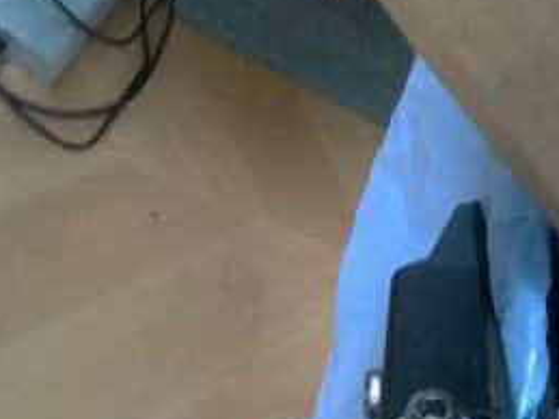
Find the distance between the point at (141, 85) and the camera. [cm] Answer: ~106.1 cm
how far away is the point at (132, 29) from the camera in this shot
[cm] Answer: ~109.4 cm
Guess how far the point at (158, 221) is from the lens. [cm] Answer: ~98.6 cm
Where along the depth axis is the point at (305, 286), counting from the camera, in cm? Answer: ~97.9 cm
